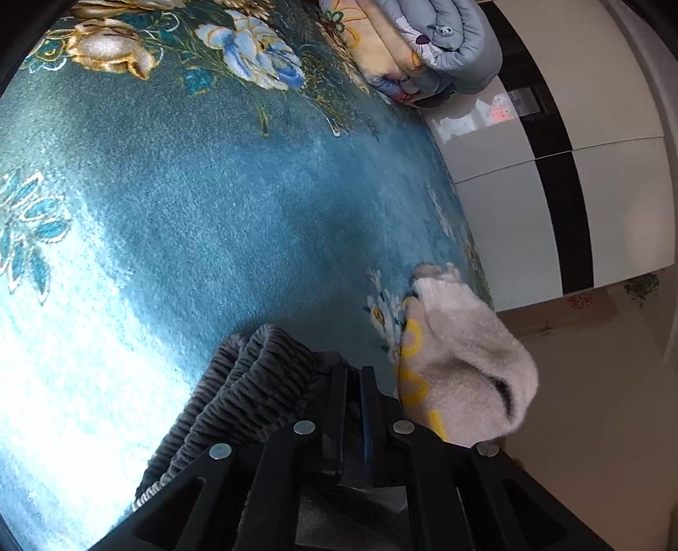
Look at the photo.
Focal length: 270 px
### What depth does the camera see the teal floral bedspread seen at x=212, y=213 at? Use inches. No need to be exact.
Around 7 in

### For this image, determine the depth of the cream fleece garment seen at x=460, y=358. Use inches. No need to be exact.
Around 12 in

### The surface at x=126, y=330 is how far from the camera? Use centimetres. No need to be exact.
Around 10 cm

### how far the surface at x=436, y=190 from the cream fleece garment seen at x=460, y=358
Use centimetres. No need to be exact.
Around 67 cm

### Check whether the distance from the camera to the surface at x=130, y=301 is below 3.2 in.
Nope

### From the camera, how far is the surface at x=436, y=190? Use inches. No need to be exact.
Around 33 in

